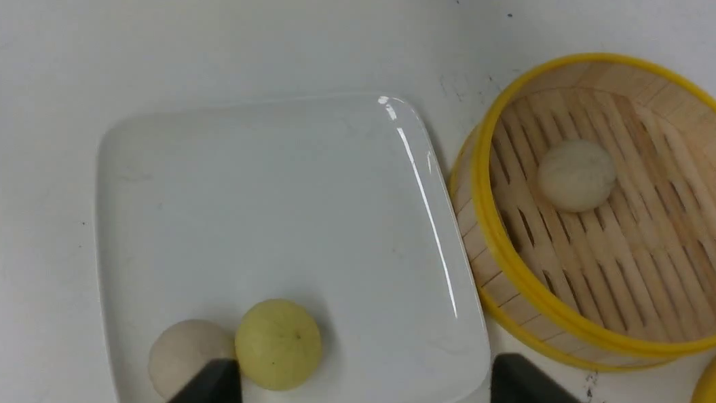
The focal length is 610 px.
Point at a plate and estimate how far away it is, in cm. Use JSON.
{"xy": [271, 200], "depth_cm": 43.8}
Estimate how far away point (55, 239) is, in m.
0.409
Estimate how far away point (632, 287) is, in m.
0.431
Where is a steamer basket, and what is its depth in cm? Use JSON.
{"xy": [622, 283], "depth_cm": 43.0}
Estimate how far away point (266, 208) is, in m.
0.435
